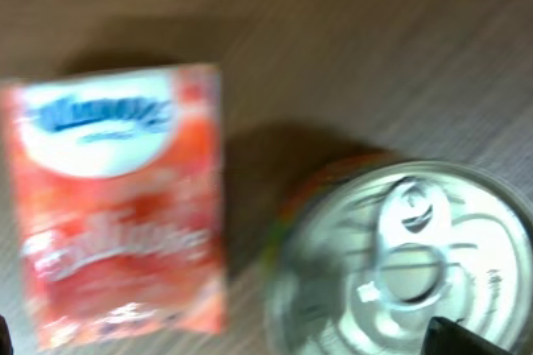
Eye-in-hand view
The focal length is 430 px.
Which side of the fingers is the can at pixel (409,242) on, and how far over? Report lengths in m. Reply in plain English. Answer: That's 0.050 m to the right.
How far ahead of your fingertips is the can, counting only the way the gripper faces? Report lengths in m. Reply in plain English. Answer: 0.023 m from the fingertips.
